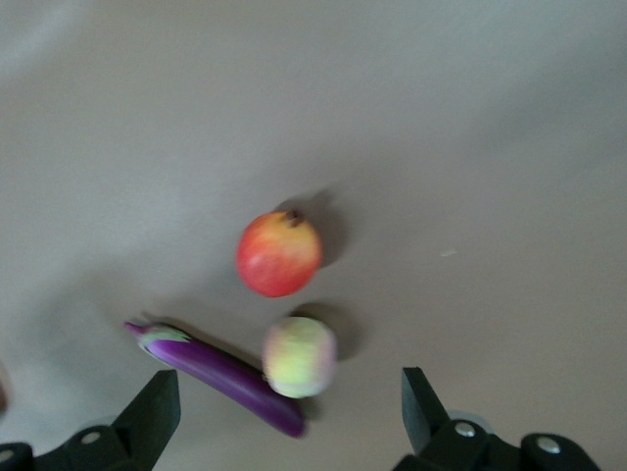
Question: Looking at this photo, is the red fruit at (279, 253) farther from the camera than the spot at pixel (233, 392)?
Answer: No

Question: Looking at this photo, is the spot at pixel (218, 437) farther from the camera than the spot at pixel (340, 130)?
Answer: Yes

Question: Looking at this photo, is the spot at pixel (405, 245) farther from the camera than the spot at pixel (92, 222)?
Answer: No

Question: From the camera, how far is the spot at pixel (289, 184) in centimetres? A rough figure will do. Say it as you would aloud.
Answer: Thirty-seven centimetres

